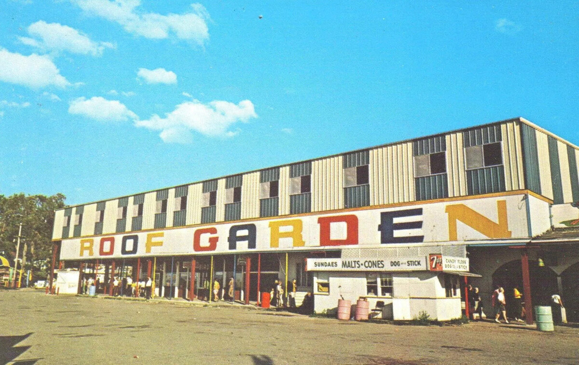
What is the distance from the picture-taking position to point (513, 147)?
22.2 metres

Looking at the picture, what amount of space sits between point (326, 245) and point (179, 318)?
10.8m

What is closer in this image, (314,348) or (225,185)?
(314,348)

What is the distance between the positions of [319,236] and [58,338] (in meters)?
17.9

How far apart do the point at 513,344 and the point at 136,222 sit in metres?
35.4

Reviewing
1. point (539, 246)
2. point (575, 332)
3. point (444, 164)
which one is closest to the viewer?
point (575, 332)

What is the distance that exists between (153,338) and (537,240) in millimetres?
16770

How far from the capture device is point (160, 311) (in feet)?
81.4

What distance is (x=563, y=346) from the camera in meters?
13.2

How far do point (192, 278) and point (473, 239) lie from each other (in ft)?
69.2

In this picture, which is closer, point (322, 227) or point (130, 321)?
point (130, 321)

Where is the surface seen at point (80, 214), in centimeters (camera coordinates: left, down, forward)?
(2208, 339, 4888)

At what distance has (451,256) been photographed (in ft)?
70.2

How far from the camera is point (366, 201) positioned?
1071 inches

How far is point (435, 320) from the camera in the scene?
19422 millimetres

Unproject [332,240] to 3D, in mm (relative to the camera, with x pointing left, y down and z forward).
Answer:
(-2621, 3500, 28109)

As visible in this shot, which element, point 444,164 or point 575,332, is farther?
point 444,164

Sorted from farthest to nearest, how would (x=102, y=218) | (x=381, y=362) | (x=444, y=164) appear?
(x=102, y=218) > (x=444, y=164) > (x=381, y=362)

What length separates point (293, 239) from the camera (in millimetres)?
30141

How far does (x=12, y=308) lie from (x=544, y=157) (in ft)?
97.1

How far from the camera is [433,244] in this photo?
78.1 feet

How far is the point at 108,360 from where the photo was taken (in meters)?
9.61

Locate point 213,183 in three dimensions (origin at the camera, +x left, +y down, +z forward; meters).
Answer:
(5.97, 0.06, 36.59)
